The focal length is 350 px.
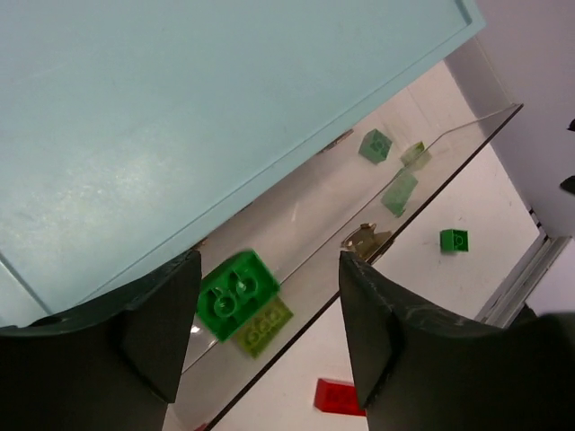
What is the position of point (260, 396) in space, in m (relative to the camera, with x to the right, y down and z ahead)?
(-0.023, 0.195, 0.385)

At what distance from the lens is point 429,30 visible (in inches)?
8.96

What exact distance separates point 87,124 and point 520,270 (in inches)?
26.50

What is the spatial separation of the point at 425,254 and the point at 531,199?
0.985 feet

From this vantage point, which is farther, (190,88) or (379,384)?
(190,88)

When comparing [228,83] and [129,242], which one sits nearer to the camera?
[129,242]

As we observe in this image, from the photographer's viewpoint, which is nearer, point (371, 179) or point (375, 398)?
point (375, 398)

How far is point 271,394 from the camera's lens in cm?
39.0

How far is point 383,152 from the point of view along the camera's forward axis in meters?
0.481

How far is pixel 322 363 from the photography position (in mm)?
420

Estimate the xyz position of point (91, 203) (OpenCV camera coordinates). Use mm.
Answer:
(-73, -6, 135)

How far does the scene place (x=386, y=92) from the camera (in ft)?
0.668

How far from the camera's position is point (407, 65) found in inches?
8.50

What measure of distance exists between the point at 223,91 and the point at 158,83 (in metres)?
0.029

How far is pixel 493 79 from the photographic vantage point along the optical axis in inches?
22.98

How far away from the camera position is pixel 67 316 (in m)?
0.079

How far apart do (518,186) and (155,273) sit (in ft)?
2.355

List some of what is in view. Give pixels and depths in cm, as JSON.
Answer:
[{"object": "blurred dark green brick", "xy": [236, 292], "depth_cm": 20.5}]
